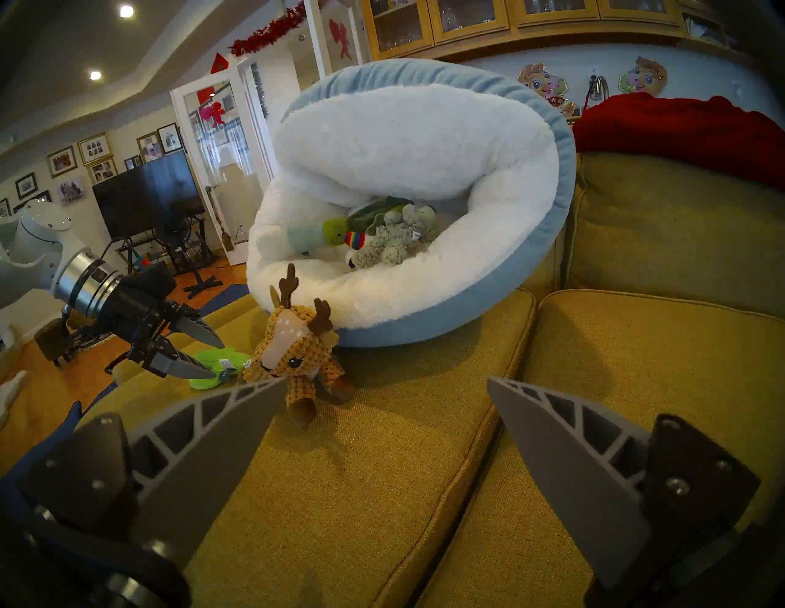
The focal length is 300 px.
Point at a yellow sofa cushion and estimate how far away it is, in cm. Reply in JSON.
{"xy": [342, 509], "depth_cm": 23.5}
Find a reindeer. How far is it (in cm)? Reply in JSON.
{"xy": [295, 349], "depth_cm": 27.9}
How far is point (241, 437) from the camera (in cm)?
8.2
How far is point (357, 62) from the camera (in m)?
1.773
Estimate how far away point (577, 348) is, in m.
0.336
